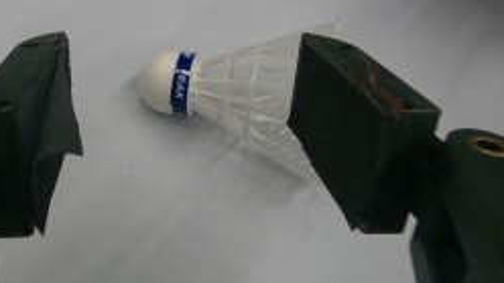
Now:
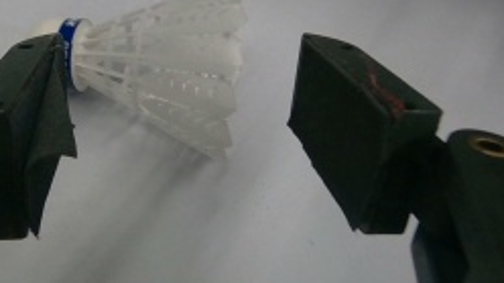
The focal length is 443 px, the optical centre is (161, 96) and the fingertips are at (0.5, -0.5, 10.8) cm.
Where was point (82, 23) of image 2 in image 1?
[196, 56]
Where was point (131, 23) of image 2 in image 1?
[243, 56]
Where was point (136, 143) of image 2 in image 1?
[234, 168]
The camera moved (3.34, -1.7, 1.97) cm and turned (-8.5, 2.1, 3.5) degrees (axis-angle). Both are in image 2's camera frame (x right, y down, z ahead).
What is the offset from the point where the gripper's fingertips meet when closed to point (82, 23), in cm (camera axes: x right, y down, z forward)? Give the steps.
Same point in image 1: (196, 56)
Lens distortion: small
Corrected for the turn = (196, 56) rotated by (8.5, -2.1, -3.5) degrees = (176, -13)
Disparity in x = 176 − 82 = 94 px
Pixels from centre = 176 − 161 = 15 px
Depth = (focal length × move right − pixels from centre × move ahead) ÷ disparity = (443 × 3.34 − 15 × 1.97) ÷ 94 = (1479.62 − 29.55) ÷ 94 = 1450.07 ÷ 94 = 15.4 cm
Right of the camera = (x − centre x) × depth ÷ focal length = (82 − 161) × 15.4 ÷ 443 = -2.7 cm
Down from the camera = (y − centre y) × depth ÷ focal length = (23 − 96) × 15.4 ÷ 443 = -2.5 cm
Offset = (right, down, depth) − fingertips = (-2.7, -2.5, 15.4) − (0.5, -0.5, 10.8) = (-3.2, -2.0, 4.6) cm
If I closed now, would that point be between the fingertips? no
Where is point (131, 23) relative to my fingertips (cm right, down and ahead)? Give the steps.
Same point in image 1: (243, 56)
Lens distortion: small
Corrected for the turn = (243, 56) rotated by (8.5, -2.1, -3.5) degrees = (224, -16)
Disparity in x = 224 − 131 = 93 px
Pixels from centre = 224 − 161 = 63 px
Depth = (focal length × move right − pixels from centre × move ahead) ÷ disparity = (443 × 3.34 − 63 × 1.97) ÷ 93 = (1479.62 − 124.11) ÷ 93 = 1355.51 ÷ 93 = 14.6 cm
Right of the camera = (x − centre x) × depth ÷ focal length = (131 − 161) × 14.6 ÷ 443 = -1.0 cm
Down from the camera = (y − centre y) × depth ÷ focal length = (23 − 96) × 14.6 ÷ 443 = -2.4 cm
Offset = (right, down, depth) − fingertips = (-1.0, -2.4, 14.6) − (0.5, -0.5, 10.8) = (-1.5, -1.9, 3.8) cm
If I closed now, would that point be between the fingertips? no
